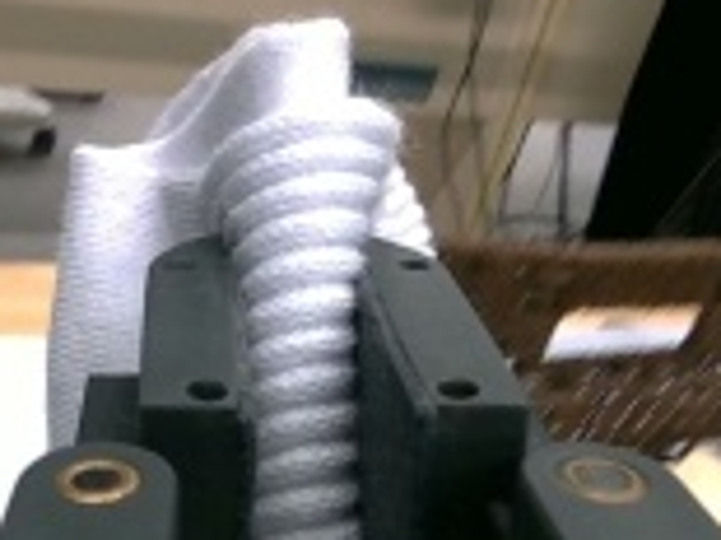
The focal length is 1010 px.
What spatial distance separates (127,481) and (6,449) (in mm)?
333

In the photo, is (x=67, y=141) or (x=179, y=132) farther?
(x=67, y=141)

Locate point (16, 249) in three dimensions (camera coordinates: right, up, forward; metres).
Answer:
(-0.588, 0.036, 1.659)

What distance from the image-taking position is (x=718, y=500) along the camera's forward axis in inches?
17.83

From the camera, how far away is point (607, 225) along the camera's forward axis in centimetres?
185.4

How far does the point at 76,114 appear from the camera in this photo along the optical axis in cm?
219.0

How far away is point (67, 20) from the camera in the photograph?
4.709 feet

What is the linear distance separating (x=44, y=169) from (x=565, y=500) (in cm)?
198.3

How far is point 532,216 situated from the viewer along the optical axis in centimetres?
209.7

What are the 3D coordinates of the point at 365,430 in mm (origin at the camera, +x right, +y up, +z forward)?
(0, -15, 94)

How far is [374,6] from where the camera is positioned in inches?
64.52

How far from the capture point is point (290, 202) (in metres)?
0.107

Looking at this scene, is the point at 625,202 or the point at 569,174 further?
the point at 569,174

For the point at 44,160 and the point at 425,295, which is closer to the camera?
the point at 425,295

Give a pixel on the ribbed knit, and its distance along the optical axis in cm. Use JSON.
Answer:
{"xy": [295, 407], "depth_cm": 9.5}

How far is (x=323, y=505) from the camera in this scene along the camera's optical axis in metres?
0.094

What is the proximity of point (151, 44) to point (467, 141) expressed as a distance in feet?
2.065

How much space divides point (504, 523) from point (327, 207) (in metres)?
0.041
